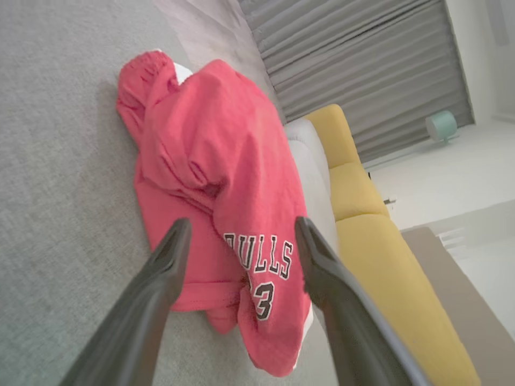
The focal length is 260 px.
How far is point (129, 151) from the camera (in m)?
0.199
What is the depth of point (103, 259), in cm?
15.3
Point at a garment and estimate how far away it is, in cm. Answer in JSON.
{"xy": [220, 177], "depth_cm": 14.1}
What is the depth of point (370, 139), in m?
3.365
